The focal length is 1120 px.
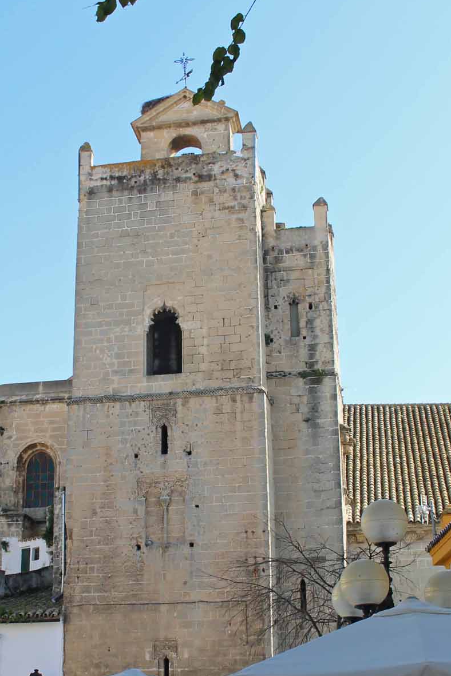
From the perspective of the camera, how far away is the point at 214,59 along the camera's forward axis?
579cm

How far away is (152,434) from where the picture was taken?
2891 cm

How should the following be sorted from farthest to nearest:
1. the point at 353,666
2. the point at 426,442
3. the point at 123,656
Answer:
the point at 426,442 → the point at 123,656 → the point at 353,666

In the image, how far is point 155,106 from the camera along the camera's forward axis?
33221mm

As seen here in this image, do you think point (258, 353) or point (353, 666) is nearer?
point (353, 666)

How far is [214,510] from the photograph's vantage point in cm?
2796

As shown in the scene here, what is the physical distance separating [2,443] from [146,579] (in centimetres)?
1078

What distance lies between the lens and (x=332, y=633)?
7810 millimetres

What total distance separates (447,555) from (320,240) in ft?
34.7

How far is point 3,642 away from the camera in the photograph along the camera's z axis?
29.5 m

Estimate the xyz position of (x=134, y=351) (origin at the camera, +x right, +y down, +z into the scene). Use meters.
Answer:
(-2.44, 0.36, 29.81)

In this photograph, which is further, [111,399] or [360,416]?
[360,416]

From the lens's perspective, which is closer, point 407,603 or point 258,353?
point 407,603

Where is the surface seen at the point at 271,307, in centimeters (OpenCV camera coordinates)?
(127, -83, 3137)

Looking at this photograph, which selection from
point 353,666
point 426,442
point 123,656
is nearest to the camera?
point 353,666

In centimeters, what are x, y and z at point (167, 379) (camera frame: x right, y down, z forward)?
(-153, 110, 2946)

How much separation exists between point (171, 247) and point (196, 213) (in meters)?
1.17

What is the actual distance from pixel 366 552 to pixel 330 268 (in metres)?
8.07

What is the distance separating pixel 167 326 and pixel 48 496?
8.98m

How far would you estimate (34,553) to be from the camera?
34238mm

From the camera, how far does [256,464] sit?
28129mm

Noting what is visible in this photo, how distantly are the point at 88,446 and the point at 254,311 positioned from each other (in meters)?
5.60

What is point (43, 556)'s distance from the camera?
112 ft
